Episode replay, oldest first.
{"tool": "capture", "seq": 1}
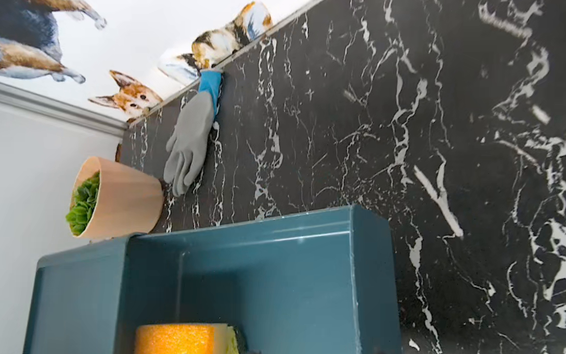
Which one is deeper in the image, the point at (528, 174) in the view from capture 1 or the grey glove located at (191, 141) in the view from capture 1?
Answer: The grey glove located at (191, 141) in the view from capture 1
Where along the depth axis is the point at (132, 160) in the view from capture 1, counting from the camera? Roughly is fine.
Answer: 86 cm
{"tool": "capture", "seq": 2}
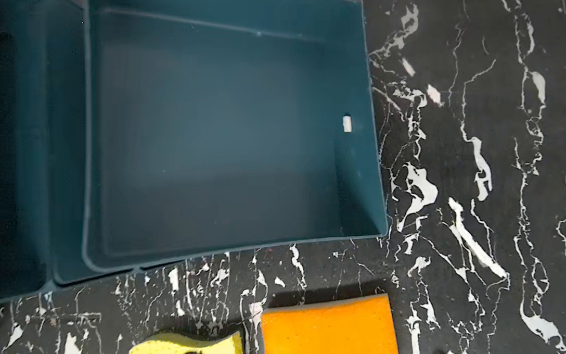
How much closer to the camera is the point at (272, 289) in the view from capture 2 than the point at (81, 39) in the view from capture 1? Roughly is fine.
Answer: 32 cm
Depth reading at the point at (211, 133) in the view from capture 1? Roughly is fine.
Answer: 64 cm
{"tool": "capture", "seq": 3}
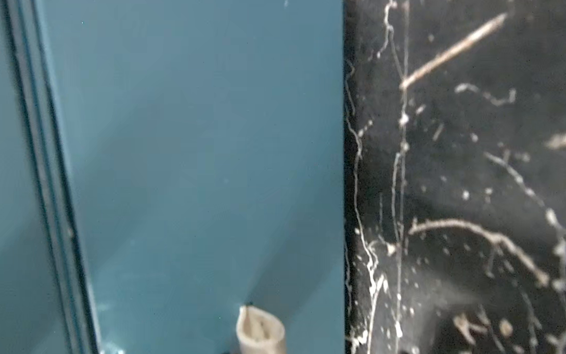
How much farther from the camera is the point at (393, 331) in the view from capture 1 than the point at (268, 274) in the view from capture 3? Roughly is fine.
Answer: 11 cm
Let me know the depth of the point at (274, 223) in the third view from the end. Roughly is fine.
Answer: 24 cm
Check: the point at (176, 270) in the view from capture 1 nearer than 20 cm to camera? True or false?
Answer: False
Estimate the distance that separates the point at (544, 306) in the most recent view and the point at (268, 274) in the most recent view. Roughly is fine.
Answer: 6 cm
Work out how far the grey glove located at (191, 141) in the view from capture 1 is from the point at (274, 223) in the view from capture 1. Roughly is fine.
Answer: 44 cm
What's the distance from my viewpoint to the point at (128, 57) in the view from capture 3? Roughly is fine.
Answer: 7 cm
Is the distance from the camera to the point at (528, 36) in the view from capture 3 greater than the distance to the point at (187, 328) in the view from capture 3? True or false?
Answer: False
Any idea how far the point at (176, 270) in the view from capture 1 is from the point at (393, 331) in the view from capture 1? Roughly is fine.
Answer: 19 cm
